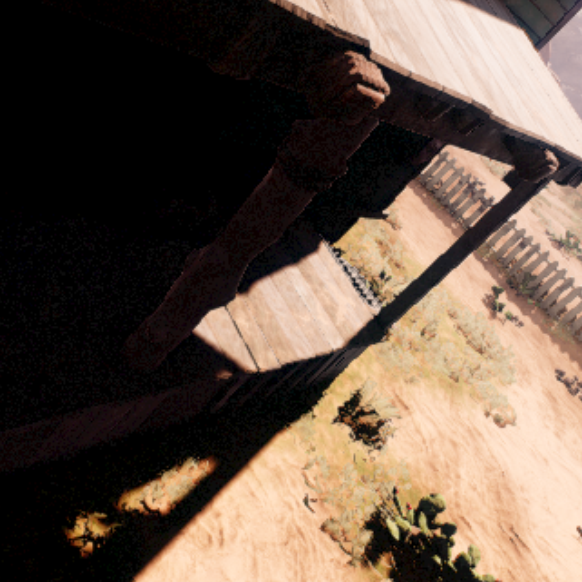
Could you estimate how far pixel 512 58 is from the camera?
11.9 feet

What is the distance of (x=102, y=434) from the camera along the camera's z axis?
4350 millimetres

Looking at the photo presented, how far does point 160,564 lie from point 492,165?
57.6 ft

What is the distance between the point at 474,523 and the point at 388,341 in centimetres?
232

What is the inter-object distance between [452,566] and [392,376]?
246 centimetres

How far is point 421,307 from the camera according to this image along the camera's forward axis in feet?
30.1

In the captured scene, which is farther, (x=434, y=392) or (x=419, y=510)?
(x=434, y=392)

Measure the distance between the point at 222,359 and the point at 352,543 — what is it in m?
2.11

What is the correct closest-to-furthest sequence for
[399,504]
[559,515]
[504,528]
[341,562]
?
1. [341,562]
2. [399,504]
3. [504,528]
4. [559,515]

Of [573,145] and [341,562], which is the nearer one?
[573,145]

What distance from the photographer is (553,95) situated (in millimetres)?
4343

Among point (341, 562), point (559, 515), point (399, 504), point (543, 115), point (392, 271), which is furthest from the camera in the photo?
point (392, 271)

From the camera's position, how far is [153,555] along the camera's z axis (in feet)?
14.4

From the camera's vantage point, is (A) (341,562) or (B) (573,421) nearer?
(A) (341,562)

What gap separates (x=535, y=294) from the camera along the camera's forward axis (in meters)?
13.1

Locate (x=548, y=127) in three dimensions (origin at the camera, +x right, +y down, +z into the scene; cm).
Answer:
(156, -99, 330)

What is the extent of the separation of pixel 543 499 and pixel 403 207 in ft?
20.0

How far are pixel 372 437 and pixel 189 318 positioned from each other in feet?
11.8

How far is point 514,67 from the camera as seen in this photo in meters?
3.49

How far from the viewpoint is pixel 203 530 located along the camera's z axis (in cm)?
472

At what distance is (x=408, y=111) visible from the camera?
2.46m

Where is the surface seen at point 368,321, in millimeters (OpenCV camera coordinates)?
(844, 274, 6272)

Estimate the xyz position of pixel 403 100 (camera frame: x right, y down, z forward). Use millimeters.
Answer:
(487, -824, 2365)
